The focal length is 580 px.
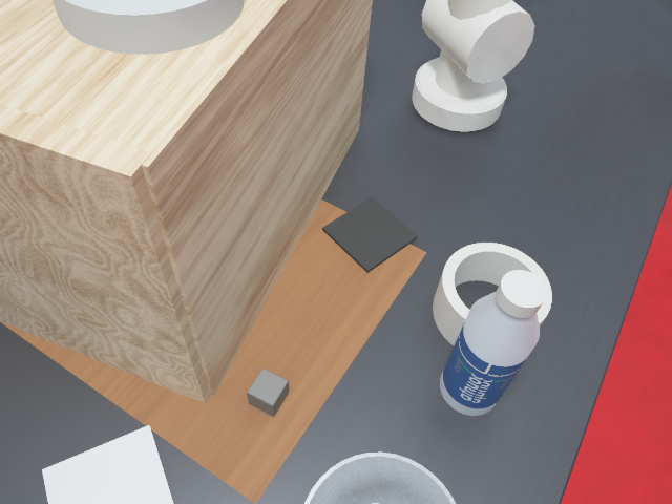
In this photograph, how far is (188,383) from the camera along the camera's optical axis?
0.463 metres

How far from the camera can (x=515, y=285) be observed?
1.262 feet

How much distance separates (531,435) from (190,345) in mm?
289

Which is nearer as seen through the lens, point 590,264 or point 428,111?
point 590,264

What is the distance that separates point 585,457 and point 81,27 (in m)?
1.414

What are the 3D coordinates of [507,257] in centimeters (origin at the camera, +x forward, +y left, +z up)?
(54.0, -15.9, -0.5)

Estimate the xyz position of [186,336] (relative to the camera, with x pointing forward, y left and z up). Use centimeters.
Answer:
(39.9, 10.3, -5.8)

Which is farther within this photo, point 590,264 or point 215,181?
point 590,264

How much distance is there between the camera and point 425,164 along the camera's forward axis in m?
0.673

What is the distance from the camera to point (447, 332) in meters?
0.527

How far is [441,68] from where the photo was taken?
2.256 feet

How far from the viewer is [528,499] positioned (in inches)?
17.84

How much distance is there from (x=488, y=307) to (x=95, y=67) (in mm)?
289

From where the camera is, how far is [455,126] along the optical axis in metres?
0.699

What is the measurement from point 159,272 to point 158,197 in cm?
5.7

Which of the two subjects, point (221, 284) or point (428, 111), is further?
point (428, 111)

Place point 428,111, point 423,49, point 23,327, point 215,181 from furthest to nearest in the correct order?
point 423,49, point 428,111, point 23,327, point 215,181

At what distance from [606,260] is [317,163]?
1.027ft

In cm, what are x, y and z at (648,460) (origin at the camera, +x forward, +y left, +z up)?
(137.5, -73.8, -49.2)

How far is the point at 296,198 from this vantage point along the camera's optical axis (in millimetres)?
538

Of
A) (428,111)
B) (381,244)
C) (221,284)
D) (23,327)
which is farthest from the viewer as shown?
(428,111)

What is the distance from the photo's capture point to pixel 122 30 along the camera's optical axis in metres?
0.318

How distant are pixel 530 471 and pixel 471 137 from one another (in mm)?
396
